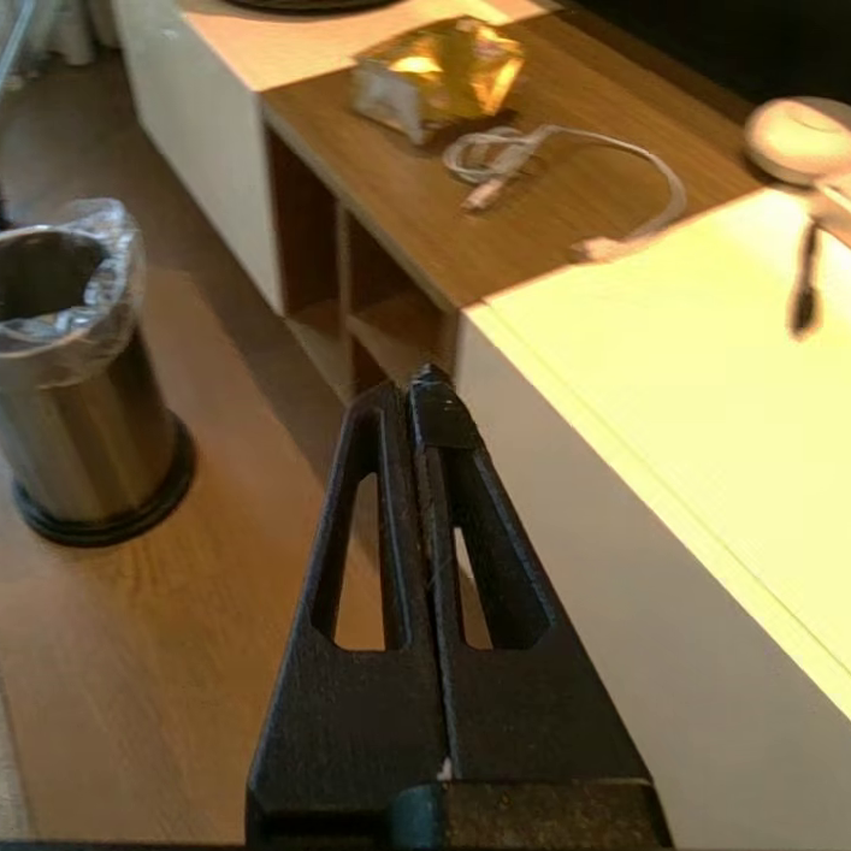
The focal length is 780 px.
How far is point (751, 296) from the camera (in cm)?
56.2
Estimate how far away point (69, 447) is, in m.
0.811
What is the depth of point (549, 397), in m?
0.507
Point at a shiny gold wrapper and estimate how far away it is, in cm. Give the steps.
Location: (433, 76)
Edges: (357, 110), (520, 46)
Span in the image = √((520 - 357)² + (110 - 46)²) = 175 px
Actual span ≈ 15.8 cm
Distance = focal length · actual span / span in the image = 780 · 15.8 / 175 = 70.4 cm
